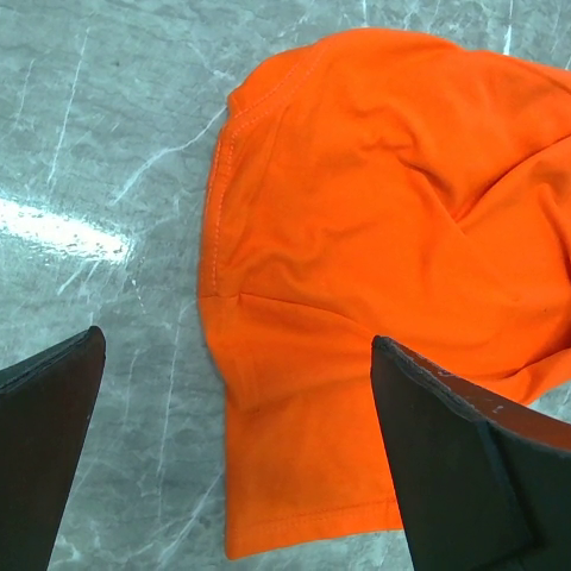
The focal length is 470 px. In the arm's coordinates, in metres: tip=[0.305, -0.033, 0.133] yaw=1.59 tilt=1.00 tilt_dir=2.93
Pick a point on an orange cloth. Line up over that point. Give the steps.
Orange cloth: at (428, 193)
Where the gripper would land: (170, 334)
Offset right in the image: about 0.166 m
Offset up in the image: about 0.095 m
Image right, in the arm's axes = (cos(yaw), sin(yaw)) = (cos(1.59), sin(1.59)) = (-0.019, 1.000)
Image up, in the arm's axes = (-sin(yaw), cos(yaw)) = (-1.000, -0.019)
Move = offset right * image right + offset up * image up = 0.166 * (-0.019, 1.000) + 0.095 * (-1.000, -0.019) = (-0.098, 0.164) m
Target = tip + move = (0.305, -0.033) + (-0.098, 0.164) = (0.207, 0.131) m
Length of the move = sqrt((-0.098)^2 + 0.164^2) = 0.191 m
Lined up to begin with (within 0.02 m)? 0.191 >= 0.02, so no
